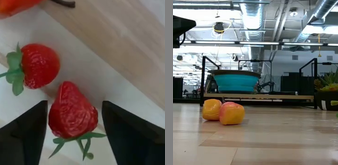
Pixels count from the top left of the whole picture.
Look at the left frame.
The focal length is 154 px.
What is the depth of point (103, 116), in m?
0.101
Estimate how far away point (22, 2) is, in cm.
6.5
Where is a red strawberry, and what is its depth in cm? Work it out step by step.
Position in the image: (72, 110)
Edges: (50, 129), (86, 99)
Span in the image = √((86 - 50)² + (129 - 99)²) = 47 px
Real span ≈ 2.8 cm
Distance = focal length × real span / span in the image = 154 × 2.8 / 47 = 9.2 cm
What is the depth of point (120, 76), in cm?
10.1
